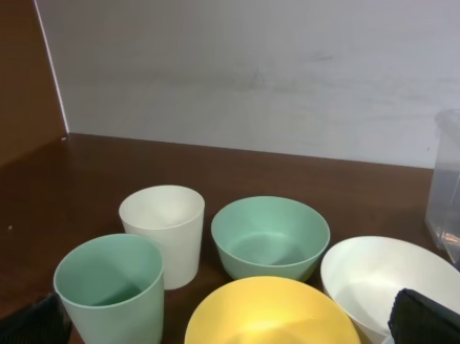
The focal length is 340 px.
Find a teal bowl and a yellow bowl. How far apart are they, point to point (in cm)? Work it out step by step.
Teal bowl: pixel (270, 231), depth ~ 41.0 cm
Yellow bowl: pixel (270, 330), depth ~ 28.7 cm
Gap across the image ~ 7.1 cm
Depth gap = 41.0 - 28.7 = 12.3 cm
Straight-line distance = sqrt(gap across the image**2 + depth gap**2) = sqrt(7.1**2 + 12.3**2) = 14.2 cm
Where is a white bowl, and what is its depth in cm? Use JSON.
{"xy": [373, 265], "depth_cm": 34.1}
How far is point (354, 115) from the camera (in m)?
0.569
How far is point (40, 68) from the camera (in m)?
0.650
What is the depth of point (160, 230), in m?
0.286
